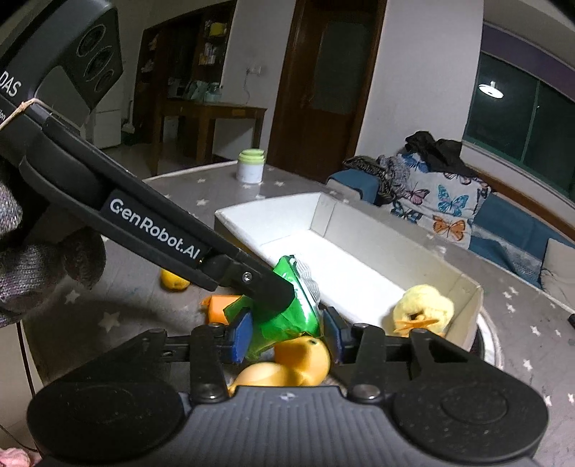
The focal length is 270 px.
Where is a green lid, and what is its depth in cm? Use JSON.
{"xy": [251, 157], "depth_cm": 58.6}
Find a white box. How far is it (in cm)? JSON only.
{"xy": [280, 216], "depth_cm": 37.7}
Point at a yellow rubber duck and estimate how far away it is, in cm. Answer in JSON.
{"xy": [288, 363], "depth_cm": 18.2}
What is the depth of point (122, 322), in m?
0.220
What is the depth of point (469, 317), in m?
0.224
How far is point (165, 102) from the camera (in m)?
2.016
